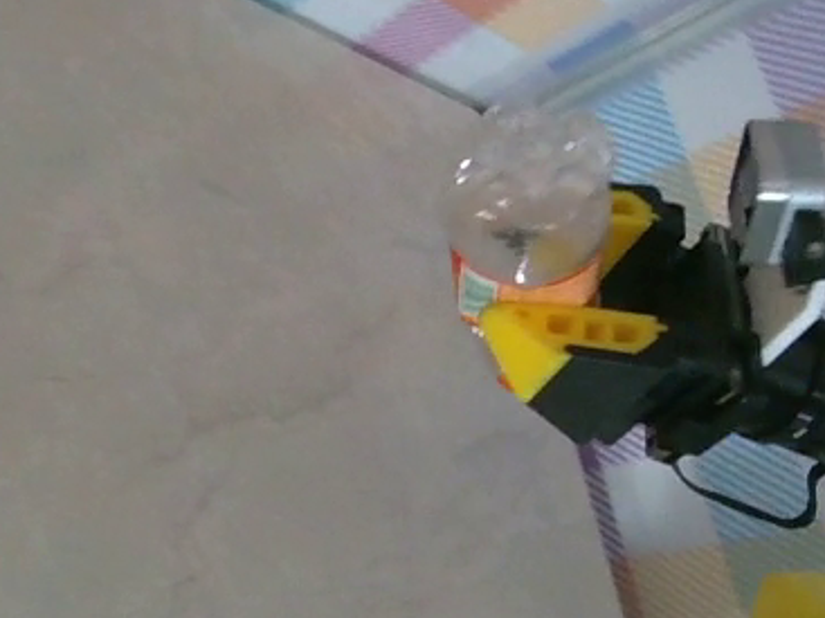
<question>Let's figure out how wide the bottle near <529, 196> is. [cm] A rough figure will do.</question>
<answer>6 centimeters</answer>
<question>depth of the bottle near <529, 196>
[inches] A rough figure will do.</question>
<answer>12 inches</answer>
